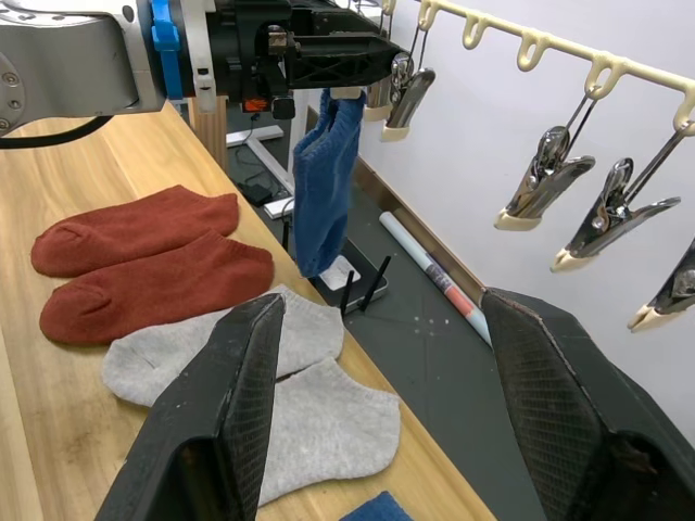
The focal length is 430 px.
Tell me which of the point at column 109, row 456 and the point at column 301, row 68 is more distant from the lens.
The point at column 109, row 456
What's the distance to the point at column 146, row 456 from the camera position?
About 5.6 cm
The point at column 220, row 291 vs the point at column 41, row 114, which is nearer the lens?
The point at column 41, row 114
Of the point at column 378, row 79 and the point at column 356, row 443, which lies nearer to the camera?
The point at column 378, row 79
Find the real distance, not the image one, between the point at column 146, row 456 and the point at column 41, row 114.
About 22.5 cm
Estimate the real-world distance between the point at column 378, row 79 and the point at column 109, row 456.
About 31.0 cm
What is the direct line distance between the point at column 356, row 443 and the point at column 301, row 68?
About 26.3 cm
